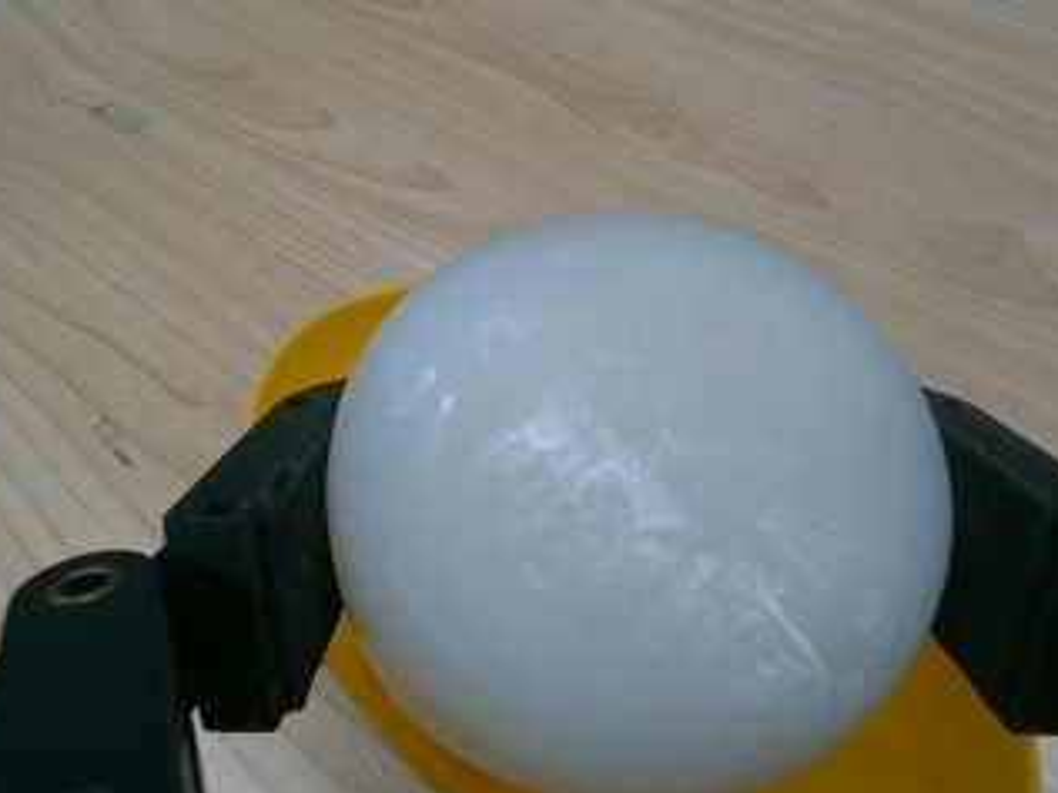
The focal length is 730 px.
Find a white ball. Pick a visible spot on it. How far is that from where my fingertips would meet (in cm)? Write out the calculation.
Where the fingertips would meet: pixel (612, 443), depth: about 11.2 cm
White ball: pixel (641, 483), depth: about 6.7 cm
Forward = object depth - fingertip depth = 6.7 - 11.2 = -4.5 cm
Right of the fingertips: about -0.1 cm
Down from the fingertips: about 0.1 cm
Straight-line distance = sqrt(forward^2 + right^2 + down^2) = sqrt((-4.5)^2 + (-0.1)^2 + 0.1^2) = 4.5 cm
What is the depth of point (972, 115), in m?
0.226
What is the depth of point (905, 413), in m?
0.074
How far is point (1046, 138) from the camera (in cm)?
21.9
